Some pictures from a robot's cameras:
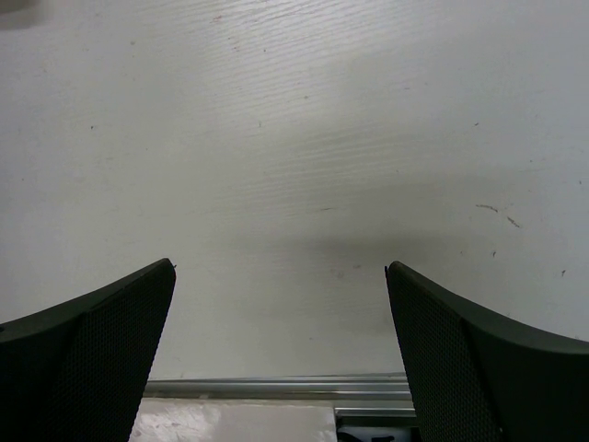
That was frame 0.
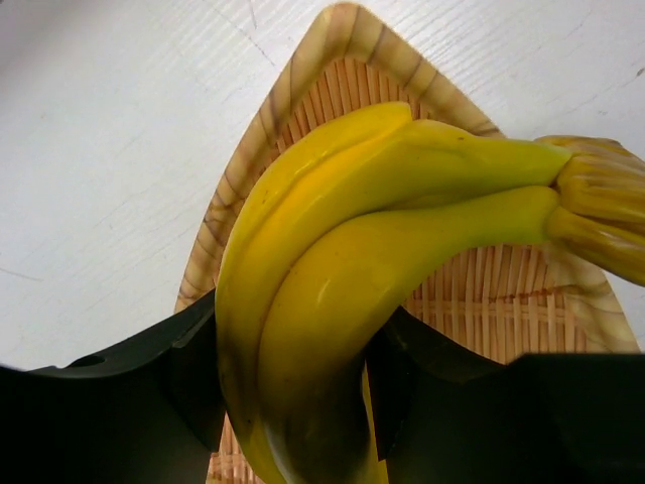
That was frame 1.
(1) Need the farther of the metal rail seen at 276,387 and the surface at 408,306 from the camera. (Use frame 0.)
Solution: The farther one is the metal rail seen at 276,387.
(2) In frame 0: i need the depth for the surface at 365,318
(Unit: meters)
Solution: It's 0.297m away.
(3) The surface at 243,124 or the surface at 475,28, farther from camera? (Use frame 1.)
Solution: The surface at 243,124.
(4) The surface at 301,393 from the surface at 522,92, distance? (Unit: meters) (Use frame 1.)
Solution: Estimated: 0.146m.
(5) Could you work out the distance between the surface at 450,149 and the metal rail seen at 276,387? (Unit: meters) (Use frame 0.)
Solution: Close to 0.258m.
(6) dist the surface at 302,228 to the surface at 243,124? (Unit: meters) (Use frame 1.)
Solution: About 0.114m apart.
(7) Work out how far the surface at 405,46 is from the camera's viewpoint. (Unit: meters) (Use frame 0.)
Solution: The surface at 405,46 sits about 0.224m away.
